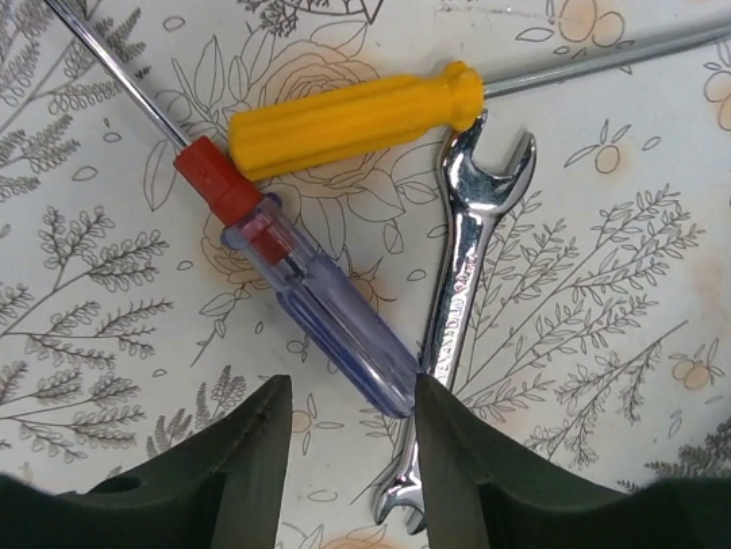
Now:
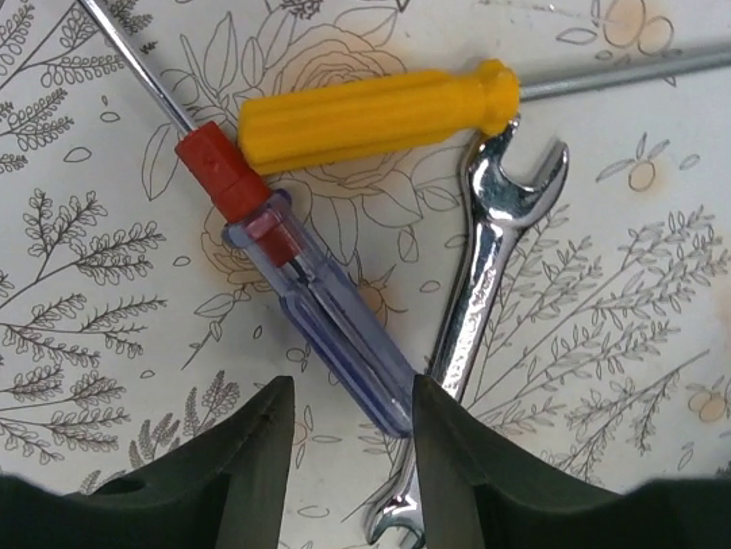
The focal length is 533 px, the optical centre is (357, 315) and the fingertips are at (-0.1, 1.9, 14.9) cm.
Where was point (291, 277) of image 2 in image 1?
[286, 274]
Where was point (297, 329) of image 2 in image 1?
[296, 322]
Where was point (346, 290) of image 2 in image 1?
[339, 283]
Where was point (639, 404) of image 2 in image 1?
[625, 376]
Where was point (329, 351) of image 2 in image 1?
[327, 342]
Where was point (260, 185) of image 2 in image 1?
[251, 191]
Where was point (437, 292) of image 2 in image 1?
[423, 280]
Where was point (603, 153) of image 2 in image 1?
[569, 140]
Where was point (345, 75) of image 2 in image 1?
[323, 84]
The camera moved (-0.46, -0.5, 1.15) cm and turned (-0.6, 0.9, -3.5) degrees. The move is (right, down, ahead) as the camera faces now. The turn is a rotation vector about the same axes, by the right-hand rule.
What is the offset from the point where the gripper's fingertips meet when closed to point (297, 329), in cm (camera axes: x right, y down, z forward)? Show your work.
In image 1: (296, 322)
Lens distortion: small
With the camera's turn undone = (296, 322) rotated by (0.6, -0.9, 3.5) degrees = (287, 312)
Shift in y = 312 - 329 = -17 px
Pixels from centre = 312 - 315 = -3 px
Depth = (focal length * move down - pixels from centre * move ahead) / shift = (533 * (-0.5) - (-3) * 1.15) / (-17) = (-266.5 - (-3.45)) / (-17) = -263.05 / (-17) = 15.5 cm
Right of the camera = (x - centre x) * depth / focal length = (297 - 357) * 15.5 / 533 = -1.7 cm
Down from the camera = (y - centre y) * depth / focal length = (329 - 315) * 15.5 / 533 = 0.4 cm
Offset = (right, down, depth) - fingertips = (-1.7, 0.4, 15.5) - (-0.1, 1.9, 14.9) = (-1.6, -1.5, 0.6) cm
Between the fingers? no
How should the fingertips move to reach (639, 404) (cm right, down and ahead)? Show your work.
In image 1: (625, 376)
Lens distortion: small
With the camera's turn undone = (625, 376) rotated by (0.6, -0.9, 3.5) degrees = (610, 386)
Shift in x = 610 - 639 = -29 px
Pixels from centre = 610 - 357 = 253 px
Depth = (focal length * move right - pixels from centre * move ahead) / shift = (533 * (-0.46) - 253 * 1.15) / (-29) = (-245.18 - 290.95) / (-29) = -536.13 / (-29) = 18.5 cm
Right of the camera = (x - centre x) * depth / focal length = (639 - 357) * 18.5 / 533 = 9.8 cm
Down from the camera = (y - centre y) * depth / focal length = (404 - 315) * 18.5 / 533 = 3.1 cm
Offset = (right, down, depth) - fingertips = (9.8, 3.1, 18.5) - (-0.1, 1.9, 14.9) = (9.9, 1.2, 3.6) cm
Between the fingers? no
